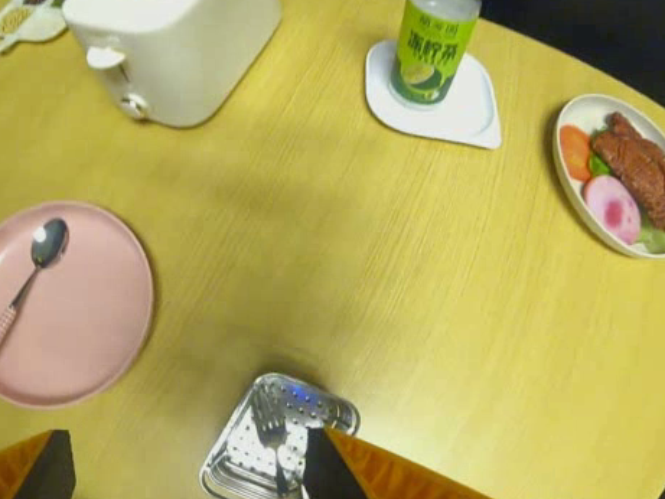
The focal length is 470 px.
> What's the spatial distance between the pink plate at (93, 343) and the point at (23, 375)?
about 3.0 in
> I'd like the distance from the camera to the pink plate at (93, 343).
about 13.8 in
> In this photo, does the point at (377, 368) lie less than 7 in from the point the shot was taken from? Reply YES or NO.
NO
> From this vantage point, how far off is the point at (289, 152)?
about 17.1 in
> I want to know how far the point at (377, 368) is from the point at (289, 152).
about 9.2 in
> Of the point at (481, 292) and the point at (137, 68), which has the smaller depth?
the point at (137, 68)
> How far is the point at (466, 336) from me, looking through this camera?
about 14.9 in
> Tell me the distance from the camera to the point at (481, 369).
about 14.5 in
